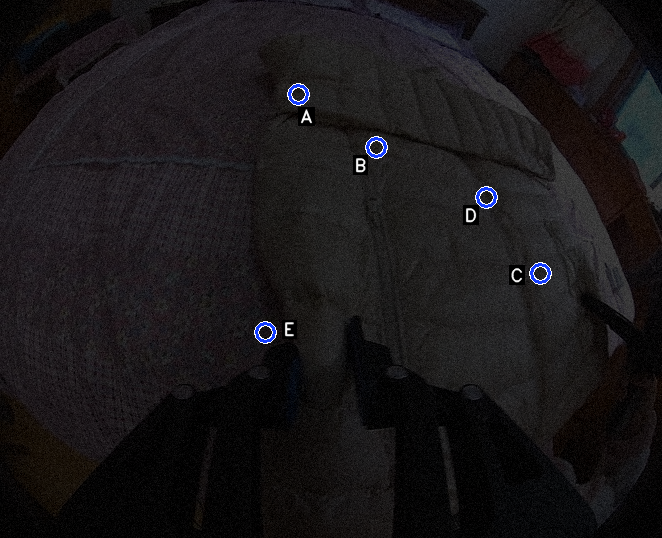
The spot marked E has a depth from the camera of 133 millimeters.
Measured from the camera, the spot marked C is 170 millimeters away.
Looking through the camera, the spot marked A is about 190 millimeters away.
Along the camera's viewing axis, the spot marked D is 199 millimeters out.
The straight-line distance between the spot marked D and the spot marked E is 221 millimeters.
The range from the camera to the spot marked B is 191 millimeters.
